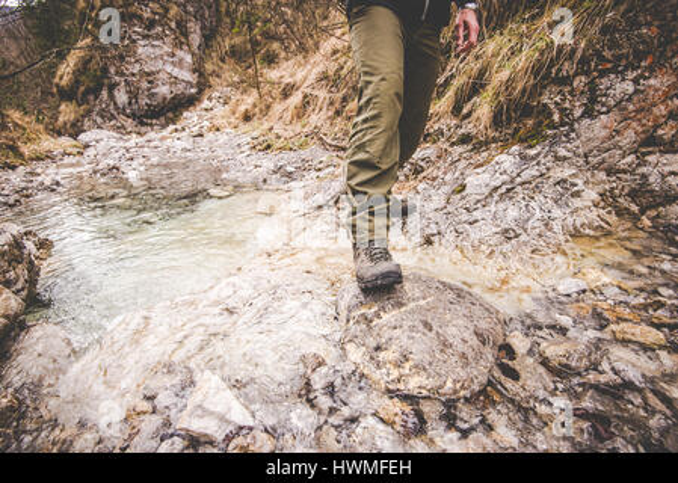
Prompt: To pick up the wet rock @ x=422, y=337, how wide is it across in millimeters? Roughly is fine.
Response: About 467 mm.

Prompt: Measure the straight-line distance from the wet rock @ x=422, y=337 to the hiking boot @ x=375, y=267. Report lengths in millimeters. Roughly is fine.
Response: About 264 mm.

Prompt: Say the depth of the boot sole @ x=381, y=283. Report lengths in millimeters. Roughly is fine.
Response: About 1191 mm.

Prompt: the depth at the wet rock @ x=422, y=337 in millimeters? Roughly is fine.
Response: About 1070 mm.

